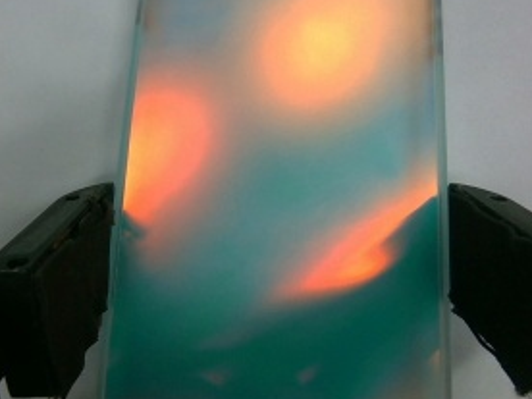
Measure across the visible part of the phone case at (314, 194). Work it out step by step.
True size ≈ 6.6 cm
Edge pixels: (122, 194), (442, 194)
Size in pixels = 442 − 122 = 320 px
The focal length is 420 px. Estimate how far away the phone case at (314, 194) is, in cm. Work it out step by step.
Distance from the camera = focal length × true size / size in pixels = 420 × 6.6 / 320 = 8.7 cm
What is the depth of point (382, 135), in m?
0.087
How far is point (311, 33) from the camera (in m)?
0.091
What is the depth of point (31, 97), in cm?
10.7
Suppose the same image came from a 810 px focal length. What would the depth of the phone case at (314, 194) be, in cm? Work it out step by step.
Distance from the camera = focal length × true size / size in pixels = 810 × 6.6 / 320 = 16.7 cm
